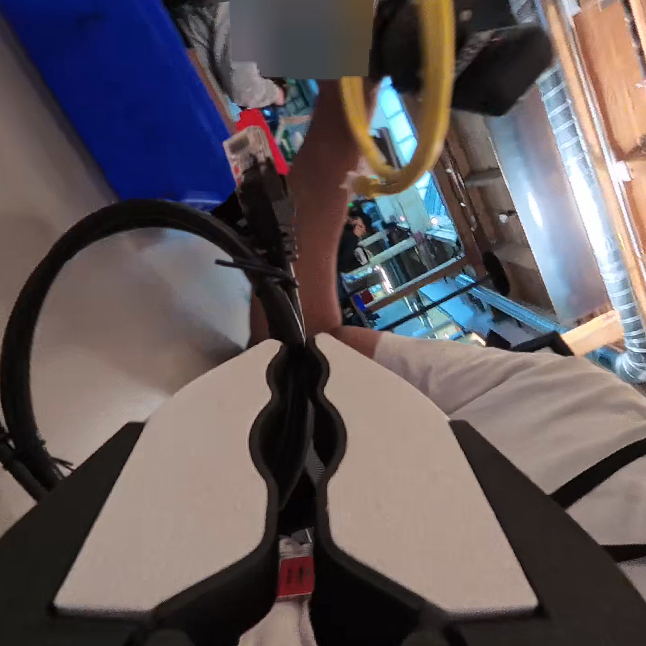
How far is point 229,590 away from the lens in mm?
63

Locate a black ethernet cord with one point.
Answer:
[28, 296]

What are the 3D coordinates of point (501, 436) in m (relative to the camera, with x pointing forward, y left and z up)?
(0.435, -0.159, -0.106)

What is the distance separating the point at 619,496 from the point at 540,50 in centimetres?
29.4

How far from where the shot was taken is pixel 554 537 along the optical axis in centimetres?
7.0

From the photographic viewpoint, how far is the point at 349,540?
0.068 m

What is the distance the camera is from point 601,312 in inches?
183.98

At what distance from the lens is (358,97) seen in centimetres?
31.4

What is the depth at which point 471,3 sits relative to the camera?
0.340m

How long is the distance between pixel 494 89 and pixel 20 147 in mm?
292

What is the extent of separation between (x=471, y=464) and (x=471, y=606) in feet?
0.089

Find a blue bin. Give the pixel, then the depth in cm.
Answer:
[73,2], 41.1 cm

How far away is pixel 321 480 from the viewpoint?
0.262 ft

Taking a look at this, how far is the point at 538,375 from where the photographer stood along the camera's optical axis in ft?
1.596

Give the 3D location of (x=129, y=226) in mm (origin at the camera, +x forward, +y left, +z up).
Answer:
(149, 58, 27)
